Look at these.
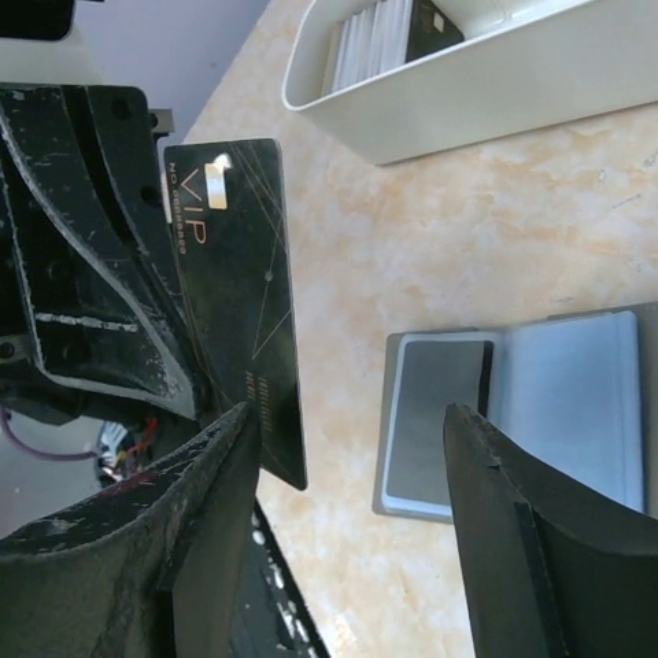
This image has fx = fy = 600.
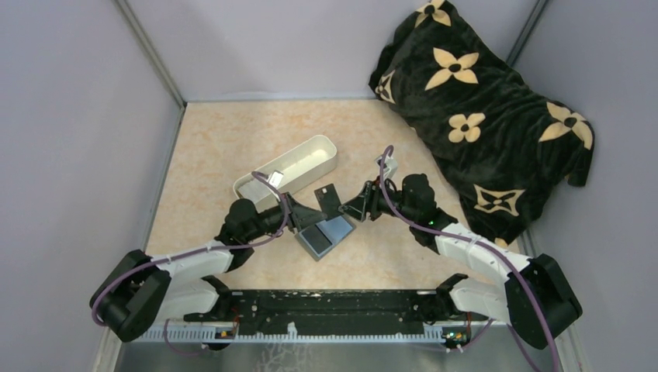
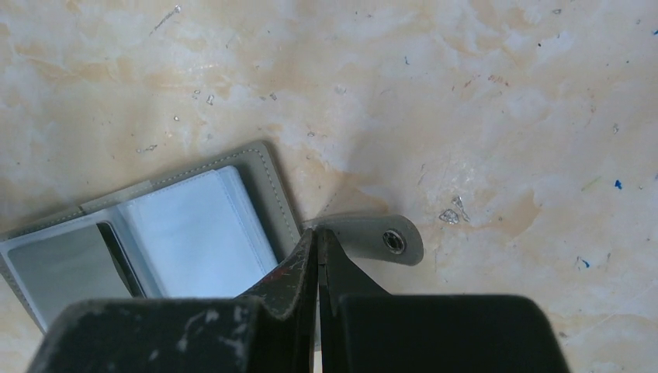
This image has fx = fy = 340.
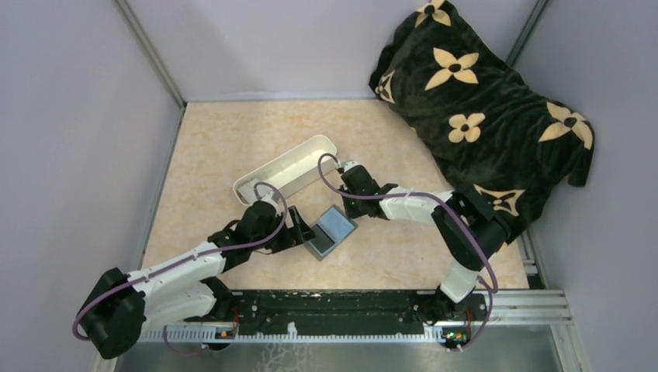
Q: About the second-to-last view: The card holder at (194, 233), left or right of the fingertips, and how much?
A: 60 millimeters left, approximately.
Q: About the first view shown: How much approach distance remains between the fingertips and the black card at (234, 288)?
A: It's 24 millimeters.
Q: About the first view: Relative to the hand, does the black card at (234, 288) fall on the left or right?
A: Hmm, left.
